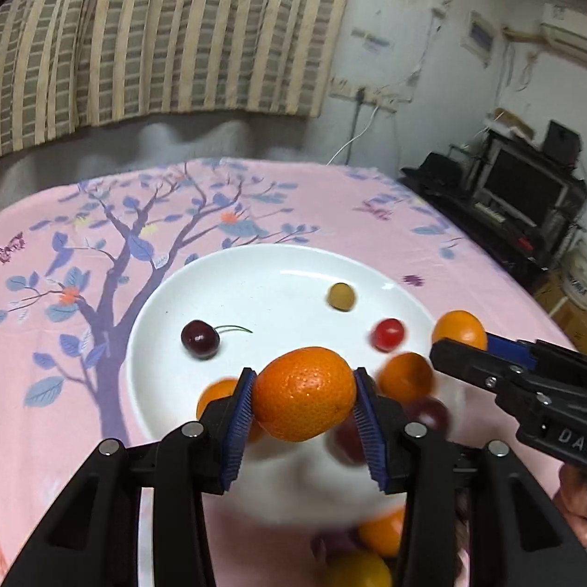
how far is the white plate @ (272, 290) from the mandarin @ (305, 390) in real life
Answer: 7.1 inches
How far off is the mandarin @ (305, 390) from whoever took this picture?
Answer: 4.0 inches
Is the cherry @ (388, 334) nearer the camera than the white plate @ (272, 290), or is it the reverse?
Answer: The cherry
